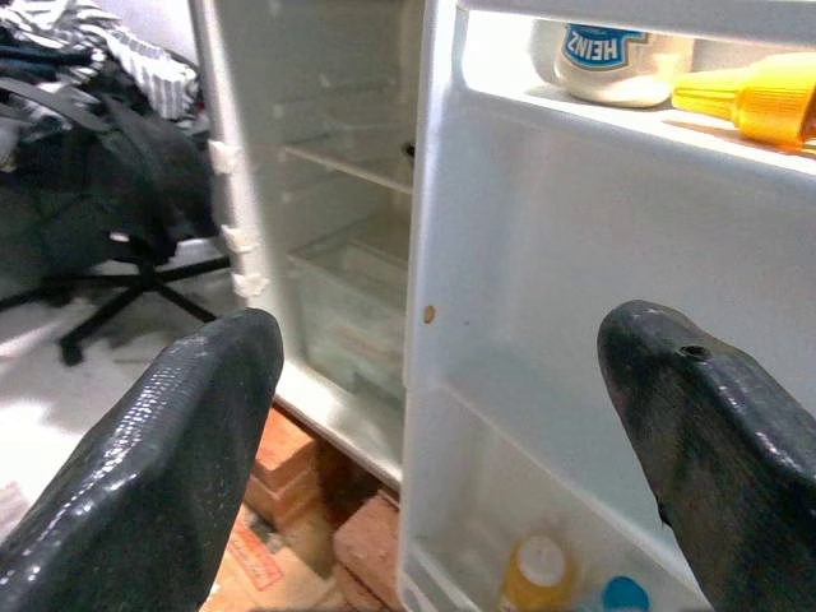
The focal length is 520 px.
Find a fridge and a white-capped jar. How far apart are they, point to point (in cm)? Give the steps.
Fridge: at (440, 283), depth ≈ 34.9 cm
White-capped jar: at (604, 64), depth ≈ 23.1 cm
Offset in the image plane ≈ 11.5 cm
Depth offset = 34.9 - 23.1 = 11.8 cm
Straight-line distance = √(offset in the image plane² + depth offset²) = √(11.5² + 11.8²) = 16.5 cm
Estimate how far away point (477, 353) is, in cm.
38.4
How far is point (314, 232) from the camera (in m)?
0.834
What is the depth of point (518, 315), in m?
0.376
